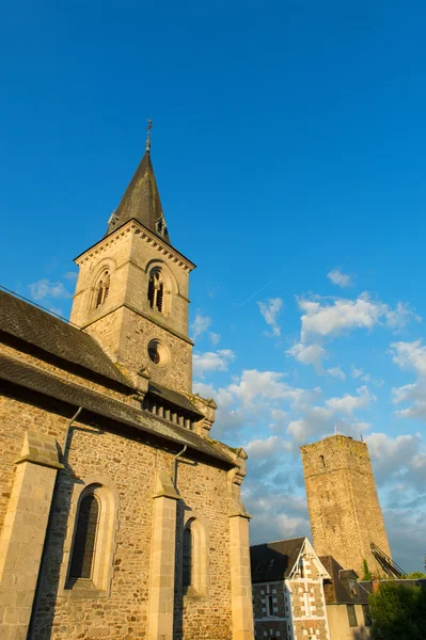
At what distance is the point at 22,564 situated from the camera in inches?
340

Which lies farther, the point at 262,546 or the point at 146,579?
the point at 262,546

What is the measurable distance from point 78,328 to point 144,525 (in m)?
11.8

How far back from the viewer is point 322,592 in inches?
974

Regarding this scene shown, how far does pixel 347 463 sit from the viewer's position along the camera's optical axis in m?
42.9

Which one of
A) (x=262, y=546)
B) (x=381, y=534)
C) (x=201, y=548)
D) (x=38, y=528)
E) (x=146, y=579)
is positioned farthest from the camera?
(x=381, y=534)

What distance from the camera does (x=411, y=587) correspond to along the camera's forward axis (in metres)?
22.1

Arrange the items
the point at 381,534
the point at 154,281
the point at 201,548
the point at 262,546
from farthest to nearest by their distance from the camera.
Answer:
the point at 381,534 > the point at 262,546 > the point at 154,281 > the point at 201,548

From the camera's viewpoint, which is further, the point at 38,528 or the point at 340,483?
the point at 340,483

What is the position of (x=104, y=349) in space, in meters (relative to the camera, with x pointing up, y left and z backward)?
(-1.28, 4.75, -19.17)

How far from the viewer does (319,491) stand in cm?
4406

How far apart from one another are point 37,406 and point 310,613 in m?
20.5

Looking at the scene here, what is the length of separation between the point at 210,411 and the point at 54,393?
9.11 m

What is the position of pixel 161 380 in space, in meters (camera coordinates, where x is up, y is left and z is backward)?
(-2.73, 2.32, -19.91)

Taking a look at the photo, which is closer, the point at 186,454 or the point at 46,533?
the point at 46,533

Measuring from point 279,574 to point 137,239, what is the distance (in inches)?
774

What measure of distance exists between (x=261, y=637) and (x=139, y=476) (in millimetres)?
16536

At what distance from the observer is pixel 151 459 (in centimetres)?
1304

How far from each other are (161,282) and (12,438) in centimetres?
1495

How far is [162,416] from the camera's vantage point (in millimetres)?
16812

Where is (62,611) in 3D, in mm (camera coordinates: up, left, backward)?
(-6214, 3204, -9352)

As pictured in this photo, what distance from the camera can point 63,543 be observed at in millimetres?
9914

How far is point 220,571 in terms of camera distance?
13852mm
